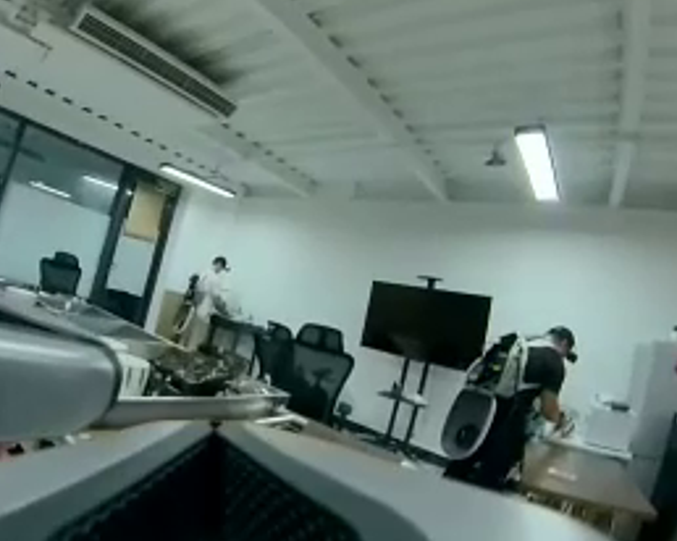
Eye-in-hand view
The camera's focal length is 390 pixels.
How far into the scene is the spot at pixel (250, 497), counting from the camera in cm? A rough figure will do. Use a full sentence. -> The estimated depth of the spot at pixel (250, 497) from the camera is 10 cm.
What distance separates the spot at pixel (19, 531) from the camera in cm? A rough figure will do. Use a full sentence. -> Looking through the camera, the spot at pixel (19, 531) is about 5 cm away.
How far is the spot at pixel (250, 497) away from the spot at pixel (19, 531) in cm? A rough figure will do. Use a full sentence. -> The spot at pixel (250, 497) and the spot at pixel (19, 531) sit about 6 cm from each other.
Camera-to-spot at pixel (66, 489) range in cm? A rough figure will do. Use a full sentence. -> In camera coordinates, the spot at pixel (66, 489) has a depth of 6 cm.
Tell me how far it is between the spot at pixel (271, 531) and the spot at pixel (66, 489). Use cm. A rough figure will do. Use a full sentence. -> From the spot at pixel (271, 531) to the spot at pixel (66, 489) it is 5 cm.
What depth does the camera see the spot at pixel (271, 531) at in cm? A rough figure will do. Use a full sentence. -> The camera is separated from the spot at pixel (271, 531) by 9 cm.
